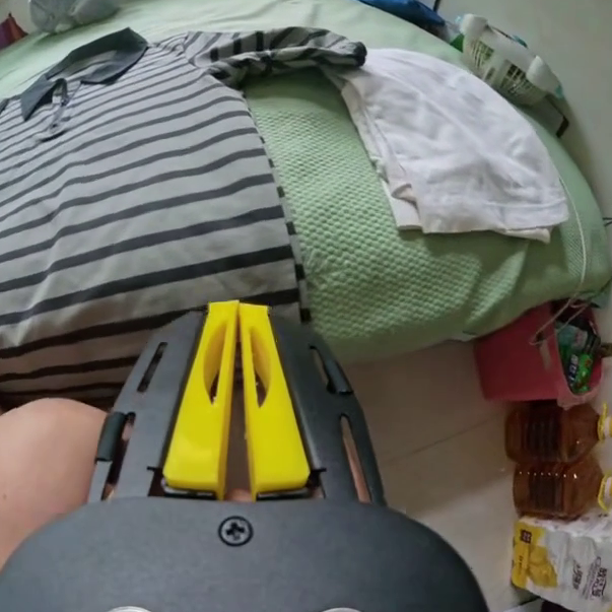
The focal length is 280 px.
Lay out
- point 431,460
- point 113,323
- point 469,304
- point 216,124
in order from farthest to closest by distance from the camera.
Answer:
point 431,460, point 469,304, point 216,124, point 113,323

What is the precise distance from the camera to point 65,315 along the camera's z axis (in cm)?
17.9

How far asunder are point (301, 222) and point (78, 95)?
43.2 centimetres

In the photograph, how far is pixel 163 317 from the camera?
0.658ft

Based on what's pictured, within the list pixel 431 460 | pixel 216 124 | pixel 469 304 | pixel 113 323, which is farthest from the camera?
pixel 431 460

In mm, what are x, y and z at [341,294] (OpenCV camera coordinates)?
(31, -10, 243)

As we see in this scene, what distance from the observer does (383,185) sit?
0.885 feet

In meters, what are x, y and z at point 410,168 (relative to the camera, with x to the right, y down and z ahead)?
(0.109, -0.136, 0.262)

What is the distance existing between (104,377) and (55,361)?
2.03 inches

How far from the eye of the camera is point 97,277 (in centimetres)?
18.7

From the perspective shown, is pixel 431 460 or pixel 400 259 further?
pixel 431 460

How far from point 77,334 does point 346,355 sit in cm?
24.4

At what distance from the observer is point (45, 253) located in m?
0.19

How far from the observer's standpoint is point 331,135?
29.3cm

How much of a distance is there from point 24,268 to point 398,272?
14.05 inches

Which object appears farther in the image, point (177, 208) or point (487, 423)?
point (487, 423)

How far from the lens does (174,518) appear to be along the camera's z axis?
0.04 meters

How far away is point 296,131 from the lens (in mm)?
277

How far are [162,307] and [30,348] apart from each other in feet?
0.48

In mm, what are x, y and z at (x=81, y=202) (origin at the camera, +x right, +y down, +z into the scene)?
(-208, -104, 202)

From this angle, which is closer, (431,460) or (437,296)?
(437,296)

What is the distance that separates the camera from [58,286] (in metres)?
0.18

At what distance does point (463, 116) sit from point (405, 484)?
0.72 meters
